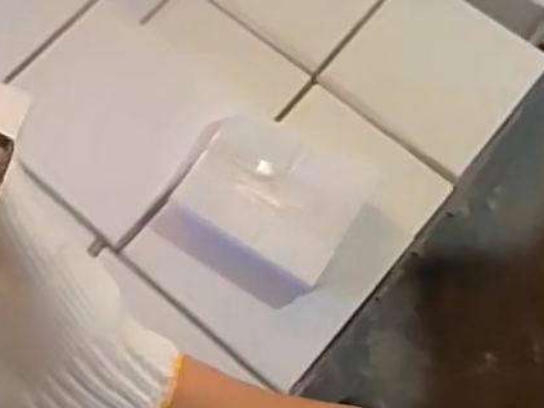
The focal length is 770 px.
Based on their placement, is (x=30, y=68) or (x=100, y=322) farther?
(x=30, y=68)

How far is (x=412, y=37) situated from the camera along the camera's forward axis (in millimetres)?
1009

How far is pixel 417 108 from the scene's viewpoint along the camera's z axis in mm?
988

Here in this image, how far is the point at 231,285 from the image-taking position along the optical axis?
30.69 inches

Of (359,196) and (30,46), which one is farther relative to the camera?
(30,46)

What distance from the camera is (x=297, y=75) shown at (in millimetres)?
1004

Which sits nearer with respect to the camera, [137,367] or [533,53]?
[137,367]

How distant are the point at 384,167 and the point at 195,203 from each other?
0.304 metres

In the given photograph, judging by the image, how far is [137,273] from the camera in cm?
78.4

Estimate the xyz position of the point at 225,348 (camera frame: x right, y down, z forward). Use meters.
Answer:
(-0.047, 0.144, 0.765)

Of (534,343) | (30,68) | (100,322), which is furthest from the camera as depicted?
(534,343)

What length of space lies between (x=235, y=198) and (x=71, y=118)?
0.771 feet

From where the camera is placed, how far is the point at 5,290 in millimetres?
326

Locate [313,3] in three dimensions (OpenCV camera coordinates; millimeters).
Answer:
(56, -272, 1042)

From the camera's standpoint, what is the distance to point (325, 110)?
98.9 cm

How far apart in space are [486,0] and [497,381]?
2.237 ft

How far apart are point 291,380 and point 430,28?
1.695 feet

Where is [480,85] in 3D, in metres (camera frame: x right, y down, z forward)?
(0.266, -0.151, 0.986)

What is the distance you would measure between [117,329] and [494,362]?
120.5 cm

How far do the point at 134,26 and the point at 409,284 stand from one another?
74.2 centimetres

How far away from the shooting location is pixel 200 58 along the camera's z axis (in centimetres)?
98.6

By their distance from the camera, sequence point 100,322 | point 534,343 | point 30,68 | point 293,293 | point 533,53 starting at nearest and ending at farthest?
point 100,322
point 293,293
point 30,68
point 533,53
point 534,343

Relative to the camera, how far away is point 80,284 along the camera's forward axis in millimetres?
319
